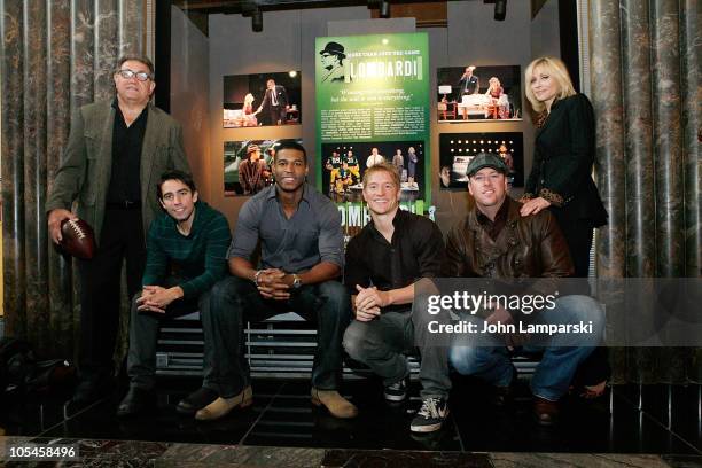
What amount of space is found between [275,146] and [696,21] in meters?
3.50

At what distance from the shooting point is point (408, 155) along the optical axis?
14.8ft

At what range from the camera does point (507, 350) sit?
2.35 m

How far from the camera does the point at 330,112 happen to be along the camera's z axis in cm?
449

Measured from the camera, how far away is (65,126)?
3.24m

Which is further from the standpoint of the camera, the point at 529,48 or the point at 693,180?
the point at 529,48

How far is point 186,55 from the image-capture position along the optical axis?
4625mm

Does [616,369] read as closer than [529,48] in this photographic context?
Yes

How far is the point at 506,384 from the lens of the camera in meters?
2.50

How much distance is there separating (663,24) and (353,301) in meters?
2.46

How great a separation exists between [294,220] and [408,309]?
77cm

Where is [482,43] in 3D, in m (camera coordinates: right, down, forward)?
(1.32, -1.92, 4.92)

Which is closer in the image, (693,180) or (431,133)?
(693,180)

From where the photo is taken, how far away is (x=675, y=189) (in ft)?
9.37

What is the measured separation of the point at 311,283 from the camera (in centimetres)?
248

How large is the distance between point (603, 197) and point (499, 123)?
2069 millimetres

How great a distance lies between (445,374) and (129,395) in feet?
4.98

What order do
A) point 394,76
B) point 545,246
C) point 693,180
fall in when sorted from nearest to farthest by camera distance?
point 545,246 < point 693,180 < point 394,76

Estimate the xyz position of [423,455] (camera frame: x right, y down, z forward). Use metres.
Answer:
(0.27, 0.83, 1.83)

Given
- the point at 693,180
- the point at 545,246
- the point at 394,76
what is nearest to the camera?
the point at 545,246

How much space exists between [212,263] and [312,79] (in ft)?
9.85

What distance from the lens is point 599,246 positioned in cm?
295

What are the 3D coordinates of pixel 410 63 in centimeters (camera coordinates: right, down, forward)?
(53, -152, 438)
